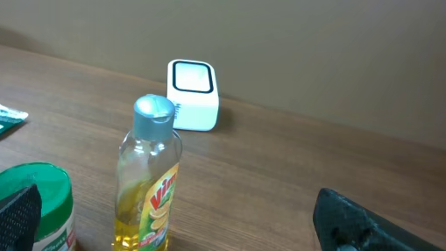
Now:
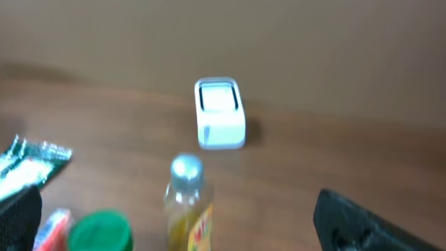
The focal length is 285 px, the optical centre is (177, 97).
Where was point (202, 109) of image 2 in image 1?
[174, 86]
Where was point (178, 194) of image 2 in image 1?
[138, 143]
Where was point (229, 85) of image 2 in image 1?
[205, 68]
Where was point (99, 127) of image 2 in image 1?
[55, 96]
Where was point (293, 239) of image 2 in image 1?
[262, 228]
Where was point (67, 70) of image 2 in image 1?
[28, 36]
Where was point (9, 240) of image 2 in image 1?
on the gripper
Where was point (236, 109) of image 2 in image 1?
[210, 91]
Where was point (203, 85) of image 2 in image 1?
[178, 64]
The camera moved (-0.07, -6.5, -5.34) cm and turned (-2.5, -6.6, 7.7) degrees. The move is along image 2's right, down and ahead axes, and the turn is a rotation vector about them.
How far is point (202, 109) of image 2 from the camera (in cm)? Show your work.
In image 1: (174, 86)
Lens distortion: small
With the camera's turn undone = (174, 86) rotated by (2.5, 6.6, -7.7) degrees = (205, 72)
Disparity in y = 72 − 109 = -37 px
Pixels from centre = 72 − 97 = -25 px
Depth = (focal length × move down − pixels from centre × move ahead) / disparity = (285 × (-6.5) − (-25) × (-5.34)) / (-37) = (-1852.5 − 133.5) / (-37) = -1986 / (-37) = 53.7 cm
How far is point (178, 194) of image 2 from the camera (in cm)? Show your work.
In image 1: (138, 143)
Lens distortion: small
With the camera's turn undone = (138, 143) rotated by (2.5, 6.6, -7.7) degrees = (177, 133)
Disparity in y = 133 − 194 = -61 px
Pixels from centre = 133 − 97 = 36 px
Depth = (focal length × move down − pixels from centre × move ahead) / disparity = (285 × (-6.5) − 36 × (-5.34)) / (-61) = (-1852.5 − (-192.24)) / (-61) = -1660.26 / (-61) = 27.2 cm
